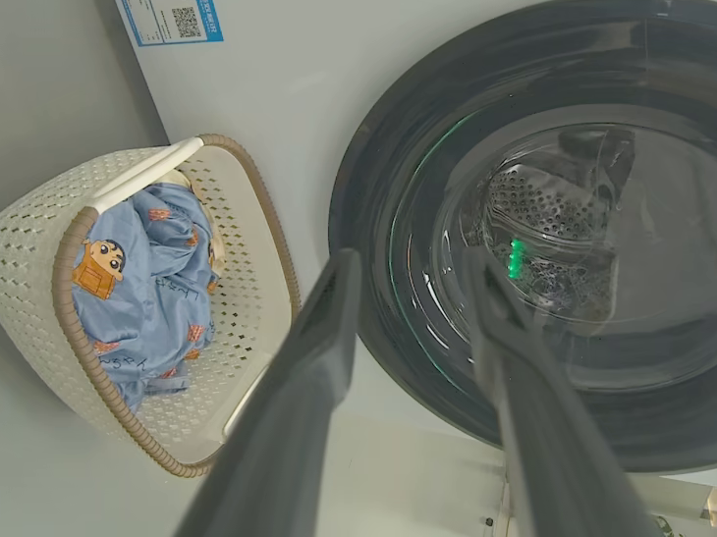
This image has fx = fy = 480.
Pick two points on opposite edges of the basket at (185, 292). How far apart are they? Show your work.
Physical size: about 24.6 cm
Edges: (42, 378), (282, 234)
Size in the image = sqrt((282 - 42)^2 + (378 - 234)^2) = 280 px
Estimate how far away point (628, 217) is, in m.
0.46
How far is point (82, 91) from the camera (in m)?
0.46
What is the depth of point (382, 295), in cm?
49.3
